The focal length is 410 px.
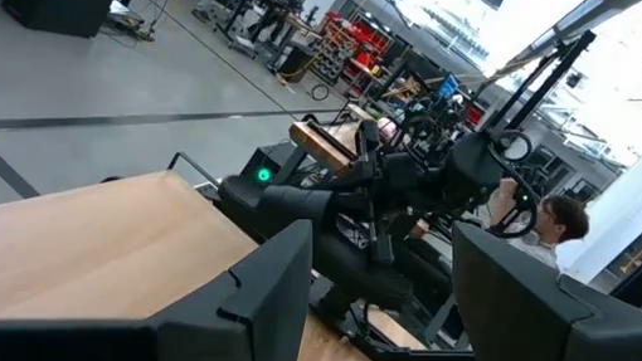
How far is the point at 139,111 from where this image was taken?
3.047m

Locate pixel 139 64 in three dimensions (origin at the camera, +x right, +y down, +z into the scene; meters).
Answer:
(-1.606, -1.030, 3.705)

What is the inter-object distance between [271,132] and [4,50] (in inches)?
89.62

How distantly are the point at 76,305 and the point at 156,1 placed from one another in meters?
5.722

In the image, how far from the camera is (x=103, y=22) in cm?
378.4

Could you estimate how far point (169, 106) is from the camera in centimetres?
343.0

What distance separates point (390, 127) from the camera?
2291 millimetres

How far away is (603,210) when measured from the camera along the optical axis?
4.205 m

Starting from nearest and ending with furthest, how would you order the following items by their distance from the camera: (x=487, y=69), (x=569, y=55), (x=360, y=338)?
(x=360, y=338), (x=569, y=55), (x=487, y=69)

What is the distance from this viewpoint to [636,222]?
4.067 m

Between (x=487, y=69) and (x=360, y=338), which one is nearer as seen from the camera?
(x=360, y=338)

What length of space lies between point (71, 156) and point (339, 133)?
4.638 ft

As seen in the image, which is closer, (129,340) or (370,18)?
(129,340)

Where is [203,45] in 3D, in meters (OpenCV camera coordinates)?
(-1.513, -1.746, 5.350)

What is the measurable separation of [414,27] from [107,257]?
18.059 feet

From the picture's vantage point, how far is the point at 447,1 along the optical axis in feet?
16.753

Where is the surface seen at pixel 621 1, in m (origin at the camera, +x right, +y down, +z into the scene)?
(1.782, -1.061, 2.244)

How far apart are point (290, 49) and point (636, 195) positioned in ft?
15.249

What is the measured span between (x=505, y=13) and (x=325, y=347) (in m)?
5.331

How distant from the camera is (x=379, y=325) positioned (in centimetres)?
90.0

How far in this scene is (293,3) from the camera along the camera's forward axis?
5.651 m

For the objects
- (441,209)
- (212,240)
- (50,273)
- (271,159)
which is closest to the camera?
(50,273)

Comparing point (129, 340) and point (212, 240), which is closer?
point (129, 340)
